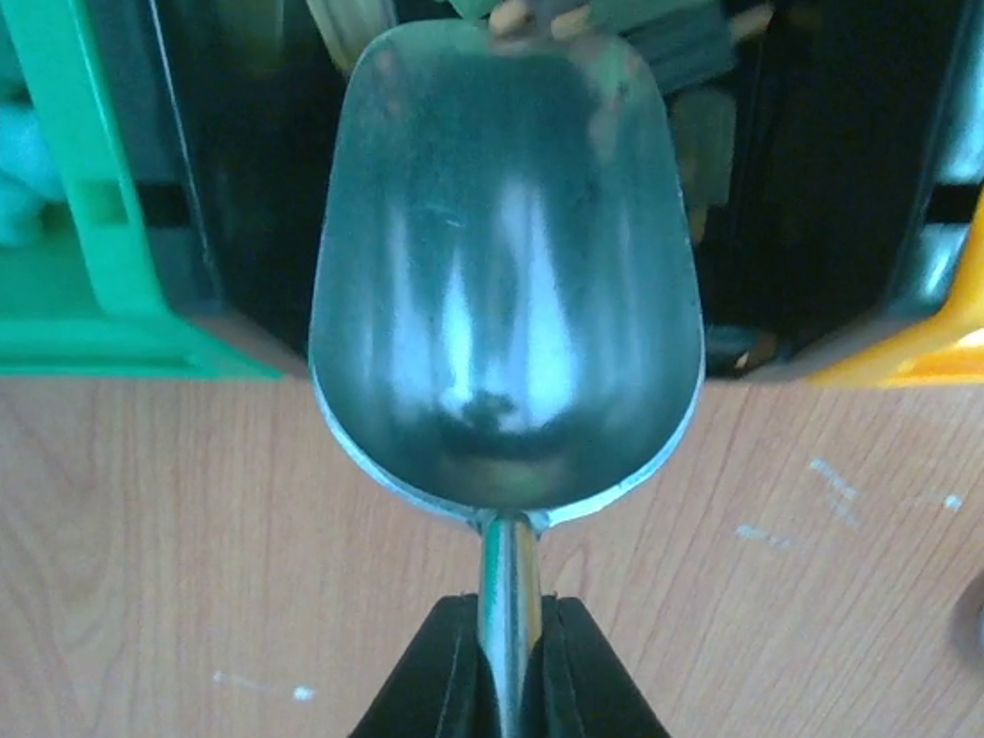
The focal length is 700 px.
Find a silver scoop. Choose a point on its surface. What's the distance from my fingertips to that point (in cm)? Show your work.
Where the fingertips would meet: pixel (511, 638), depth ≈ 9.5 cm
Silver scoop: pixel (507, 348), depth ≈ 9.9 cm
Ahead = object depth − fingertip depth = 9.9 − 9.5 = 0.4 cm
Right of the fingertips ≈ -0.1 cm
Down from the fingertips ≈ -4.0 cm
Distance = √(ahead² + right² + down²) = √(0.4² + (-0.1)² + (-4.0)²) = 4.0 cm
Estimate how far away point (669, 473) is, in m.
0.217
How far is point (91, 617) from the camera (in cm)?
25.8
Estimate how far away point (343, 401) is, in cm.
10.0
